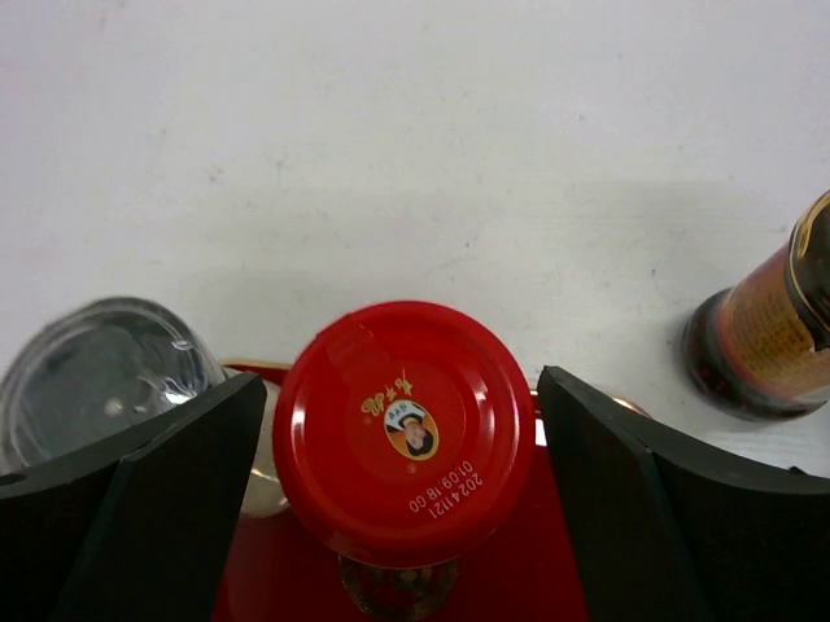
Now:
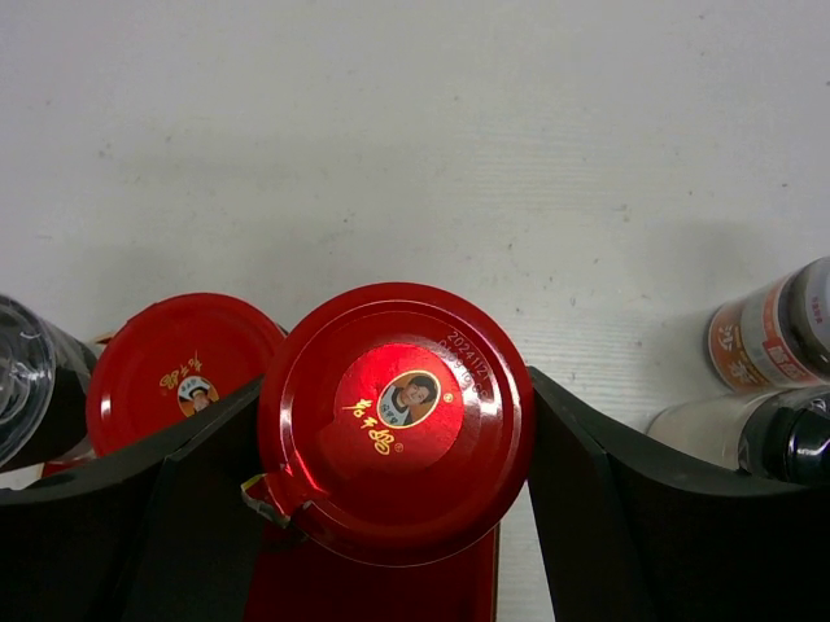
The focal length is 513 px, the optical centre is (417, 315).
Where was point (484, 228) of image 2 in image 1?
[624, 254]
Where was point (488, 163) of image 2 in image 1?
[623, 186]
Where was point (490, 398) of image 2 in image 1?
moved
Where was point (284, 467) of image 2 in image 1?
moved
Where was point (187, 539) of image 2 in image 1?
on the gripper
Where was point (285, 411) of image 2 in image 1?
moved
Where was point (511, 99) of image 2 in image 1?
[642, 119]
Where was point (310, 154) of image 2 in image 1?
[429, 179]
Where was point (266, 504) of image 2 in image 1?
on the gripper
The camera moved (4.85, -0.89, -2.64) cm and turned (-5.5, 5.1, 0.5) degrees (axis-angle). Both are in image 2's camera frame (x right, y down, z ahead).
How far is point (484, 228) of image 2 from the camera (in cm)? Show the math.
Same point in image 1: (624, 254)
Lens distortion: small
Corrected for the turn = (624, 254) rotated by (5.5, -5.1, -0.5) degrees = (575, 204)
Disparity in x = 575 - 484 = 91 px
Pixels from centre = 575 - 417 = 158 px
Depth = (focal length × move right - pixels from centre × move ahead) / disparity = (513 × 4.85 - 158 × (-2.64)) / 91 = (2488.05 - (-417.12)) / 91 = 2905.17 / 91 = 31.9 cm
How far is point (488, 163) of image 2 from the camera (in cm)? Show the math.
Same point in image 1: (623, 186)
Lens distortion: small
Corrected for the turn = (623, 186) rotated by (5.5, -5.1, -0.5) degrees = (575, 136)
Disparity in x = 575 - 488 = 87 px
Pixels from centre = 575 - 417 = 158 px
Depth = (focal length × move right - pixels from centre × move ahead) / disparity = (513 × 4.85 - 158 × (-2.64)) / 87 = (2488.05 - (-417.12)) / 87 = 2905.17 / 87 = 33.4 cm
